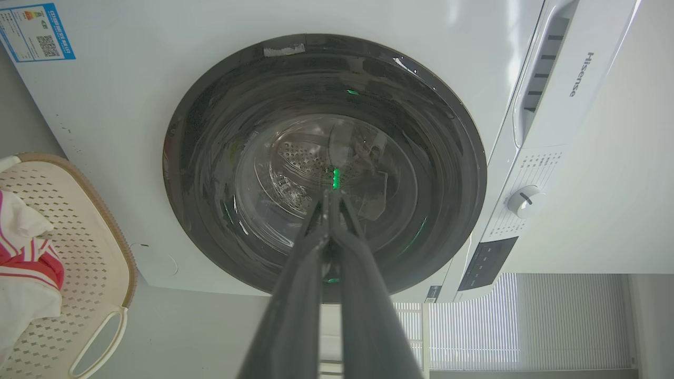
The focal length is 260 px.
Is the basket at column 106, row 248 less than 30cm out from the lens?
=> no
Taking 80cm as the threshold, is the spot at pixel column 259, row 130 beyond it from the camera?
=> no
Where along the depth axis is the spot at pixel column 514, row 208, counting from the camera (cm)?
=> The spot at pixel column 514, row 208 sits about 45.7cm away.
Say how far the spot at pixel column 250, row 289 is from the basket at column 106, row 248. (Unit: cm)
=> Just about 28.6cm.
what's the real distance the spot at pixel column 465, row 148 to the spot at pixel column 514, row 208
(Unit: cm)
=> Roughly 20.0cm in a straight line.
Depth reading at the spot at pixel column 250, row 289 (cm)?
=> 58.5cm, roughly.
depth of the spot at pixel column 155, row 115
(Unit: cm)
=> Maybe 38.3cm.
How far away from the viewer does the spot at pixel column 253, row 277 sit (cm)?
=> 51.4cm from the camera.
